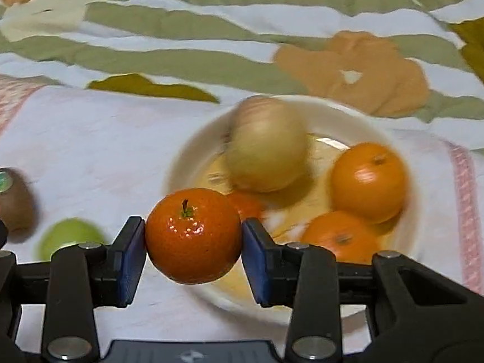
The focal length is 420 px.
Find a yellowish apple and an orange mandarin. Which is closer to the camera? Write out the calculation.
Yellowish apple: pixel (266, 142), depth ≈ 28.4 cm
Orange mandarin: pixel (193, 234), depth ≈ 13.2 cm
Compare the depths: 13.2 < 28.4
Closer to the camera: orange mandarin
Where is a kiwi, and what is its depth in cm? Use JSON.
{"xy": [12, 195], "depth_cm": 31.6}
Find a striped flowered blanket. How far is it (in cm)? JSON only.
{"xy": [240, 8], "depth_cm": 83.8}
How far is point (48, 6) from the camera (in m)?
0.968
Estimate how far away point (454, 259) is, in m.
0.263
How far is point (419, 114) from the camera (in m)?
0.610
